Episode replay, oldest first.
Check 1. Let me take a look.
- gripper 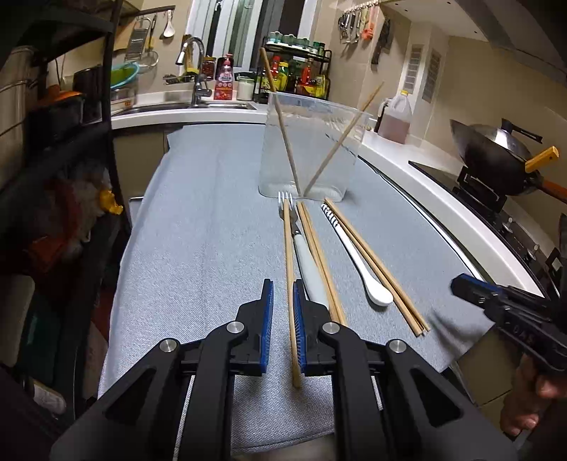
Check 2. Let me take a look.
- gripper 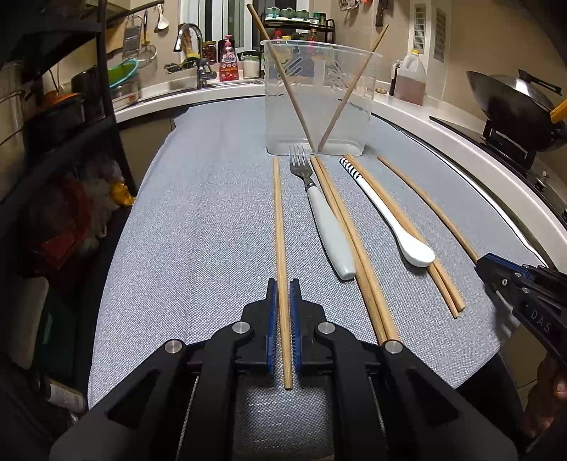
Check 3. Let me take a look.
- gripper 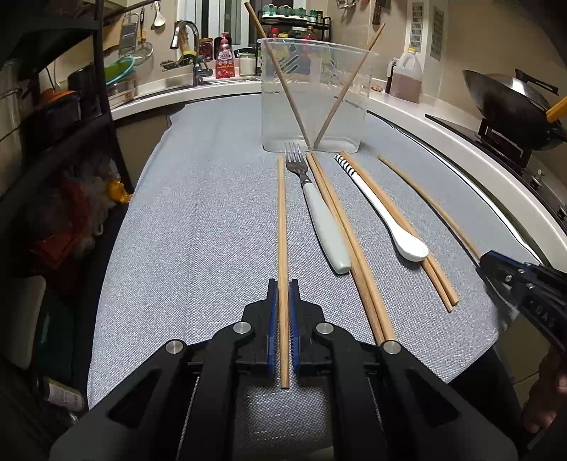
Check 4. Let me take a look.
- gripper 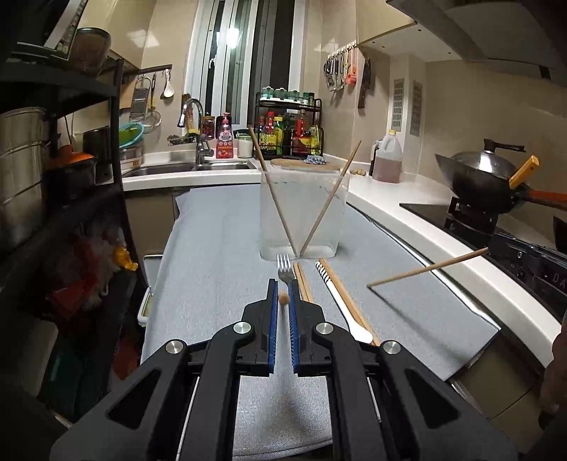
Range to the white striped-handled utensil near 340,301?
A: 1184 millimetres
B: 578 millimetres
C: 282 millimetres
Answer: C
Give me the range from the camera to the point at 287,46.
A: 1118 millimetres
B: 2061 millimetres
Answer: A
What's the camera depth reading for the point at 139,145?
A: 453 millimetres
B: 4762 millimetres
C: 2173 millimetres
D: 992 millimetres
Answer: D
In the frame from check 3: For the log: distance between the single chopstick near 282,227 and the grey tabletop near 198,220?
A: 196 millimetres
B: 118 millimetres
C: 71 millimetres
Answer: C
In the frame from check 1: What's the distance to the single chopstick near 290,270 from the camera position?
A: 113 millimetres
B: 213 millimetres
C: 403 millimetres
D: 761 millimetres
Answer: B
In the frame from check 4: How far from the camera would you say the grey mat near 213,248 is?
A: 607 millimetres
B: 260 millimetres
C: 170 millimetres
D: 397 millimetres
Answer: D
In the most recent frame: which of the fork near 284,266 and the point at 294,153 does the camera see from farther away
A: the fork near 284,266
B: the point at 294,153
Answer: B
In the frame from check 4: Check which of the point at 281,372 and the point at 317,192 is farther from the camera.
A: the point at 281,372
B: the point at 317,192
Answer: B
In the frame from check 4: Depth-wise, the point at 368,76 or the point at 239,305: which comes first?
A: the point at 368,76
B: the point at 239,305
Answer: B
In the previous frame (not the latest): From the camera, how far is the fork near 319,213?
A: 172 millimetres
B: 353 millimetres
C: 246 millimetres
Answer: A
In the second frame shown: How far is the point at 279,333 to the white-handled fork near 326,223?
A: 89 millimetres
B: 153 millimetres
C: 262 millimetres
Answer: A
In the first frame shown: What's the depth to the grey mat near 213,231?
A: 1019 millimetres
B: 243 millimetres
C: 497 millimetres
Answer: B
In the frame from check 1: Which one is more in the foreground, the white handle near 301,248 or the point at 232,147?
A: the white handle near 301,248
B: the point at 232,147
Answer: A
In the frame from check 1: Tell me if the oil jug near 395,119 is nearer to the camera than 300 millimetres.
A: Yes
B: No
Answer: B
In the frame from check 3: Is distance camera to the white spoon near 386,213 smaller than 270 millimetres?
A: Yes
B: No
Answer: A
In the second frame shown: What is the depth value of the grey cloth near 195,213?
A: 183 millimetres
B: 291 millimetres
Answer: A
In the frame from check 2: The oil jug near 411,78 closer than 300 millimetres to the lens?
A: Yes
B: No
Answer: B
